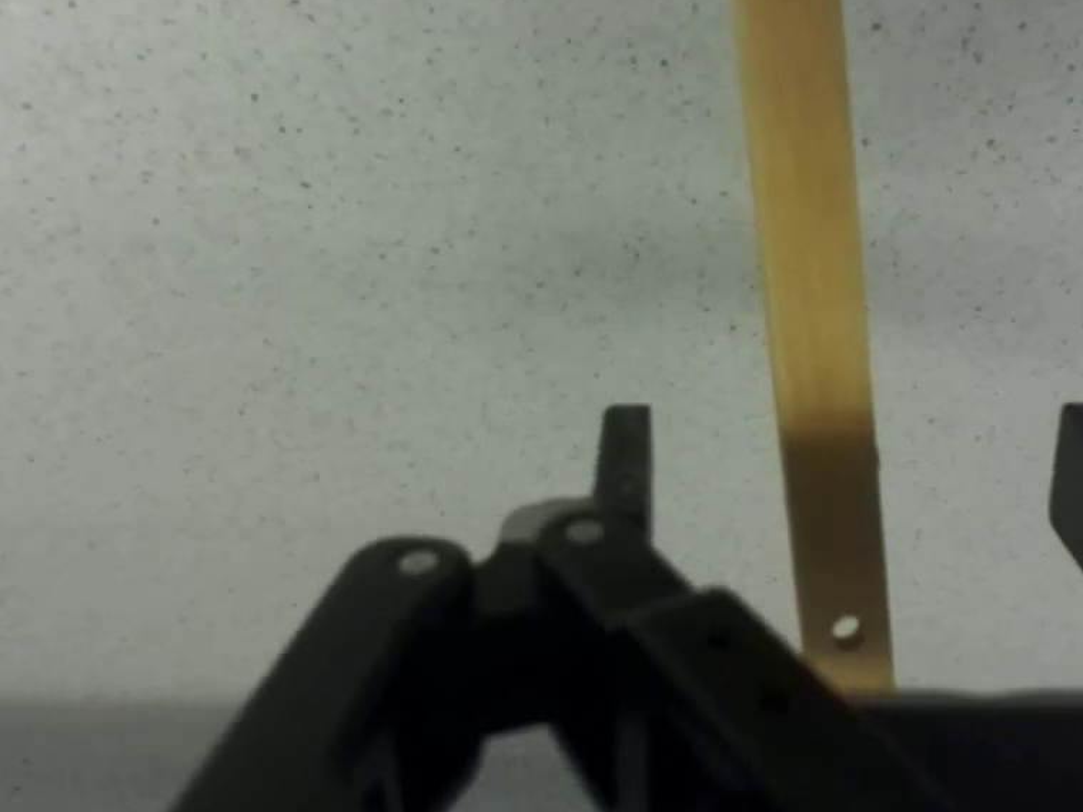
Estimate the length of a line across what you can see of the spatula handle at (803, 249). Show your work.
Actual size ~ 1.4 cm
Opposite edges: (759, 253), (860, 244)
Apparent size = sqrt((860 - 759)**2 + (253 - 244)**2) = 101 px
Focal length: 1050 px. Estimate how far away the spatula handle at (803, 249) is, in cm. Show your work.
Distance = focal length * actual size / apparent size = 1050 * 1.4 / 101 = 14.6 cm
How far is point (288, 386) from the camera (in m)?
0.339
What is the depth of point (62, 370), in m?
0.330
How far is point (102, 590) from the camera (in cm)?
40.1
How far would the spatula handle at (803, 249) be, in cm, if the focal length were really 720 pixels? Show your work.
Distance = focal length * actual size / apparent size = 720 * 1.4 / 101 = 10.0 cm
